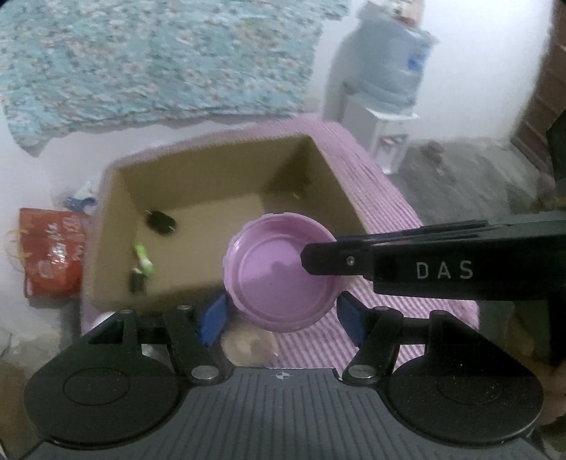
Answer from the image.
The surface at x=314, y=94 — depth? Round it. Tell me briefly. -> Maybe 1.02 meters.
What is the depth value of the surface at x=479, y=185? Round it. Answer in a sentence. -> The surface at x=479, y=185 sits about 1.29 meters away.
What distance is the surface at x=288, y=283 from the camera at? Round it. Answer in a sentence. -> Its depth is about 0.15 meters.
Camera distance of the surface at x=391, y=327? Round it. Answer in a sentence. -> Its depth is about 0.08 meters.
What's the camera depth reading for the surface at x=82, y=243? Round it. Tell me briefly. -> 0.65 meters, roughly.
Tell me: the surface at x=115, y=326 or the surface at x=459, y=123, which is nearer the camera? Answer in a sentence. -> I'd say the surface at x=115, y=326.
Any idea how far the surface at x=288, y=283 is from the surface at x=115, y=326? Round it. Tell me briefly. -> Around 0.10 meters, point to point.
